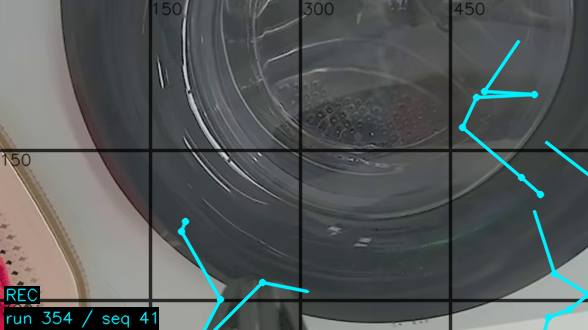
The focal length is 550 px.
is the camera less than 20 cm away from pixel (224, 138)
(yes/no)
No
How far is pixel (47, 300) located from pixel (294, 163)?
Approx. 23.7 cm
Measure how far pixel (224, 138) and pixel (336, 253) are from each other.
Approx. 12.8 cm
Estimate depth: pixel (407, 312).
Approx. 42.6 cm
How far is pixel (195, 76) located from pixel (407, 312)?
Approx. 24.5 cm
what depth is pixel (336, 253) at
Approx. 43.3 cm
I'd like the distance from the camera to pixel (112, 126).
Approx. 42.0 cm
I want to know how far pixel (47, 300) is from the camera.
Approx. 44.3 cm
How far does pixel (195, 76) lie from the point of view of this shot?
Approx. 41.4 cm
